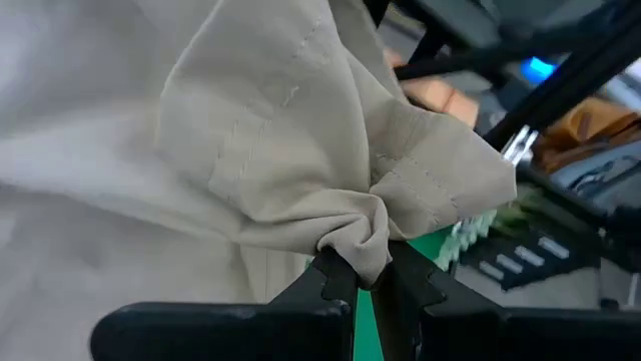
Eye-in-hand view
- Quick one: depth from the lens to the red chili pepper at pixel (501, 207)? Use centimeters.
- This image doesn't seem to have a red chili pepper in it.
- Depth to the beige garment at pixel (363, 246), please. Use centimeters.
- roughly 8.0 cm
